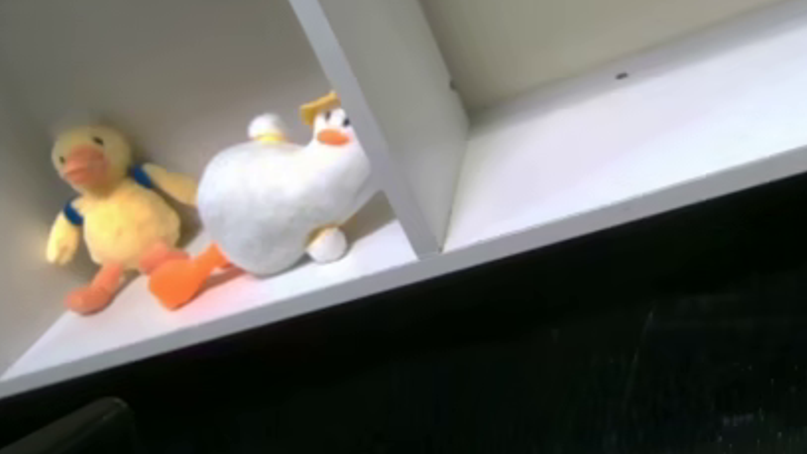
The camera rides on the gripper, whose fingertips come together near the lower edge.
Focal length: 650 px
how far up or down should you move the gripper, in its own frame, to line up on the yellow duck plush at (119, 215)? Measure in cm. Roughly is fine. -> 13 cm down
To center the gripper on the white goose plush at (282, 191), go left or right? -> left
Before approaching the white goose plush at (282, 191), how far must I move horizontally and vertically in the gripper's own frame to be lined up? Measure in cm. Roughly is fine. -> 9 cm left, 7 cm down
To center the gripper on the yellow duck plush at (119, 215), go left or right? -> left
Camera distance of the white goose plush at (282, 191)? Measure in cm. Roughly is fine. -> 34 cm
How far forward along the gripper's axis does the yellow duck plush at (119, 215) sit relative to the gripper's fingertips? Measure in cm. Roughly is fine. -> 32 cm
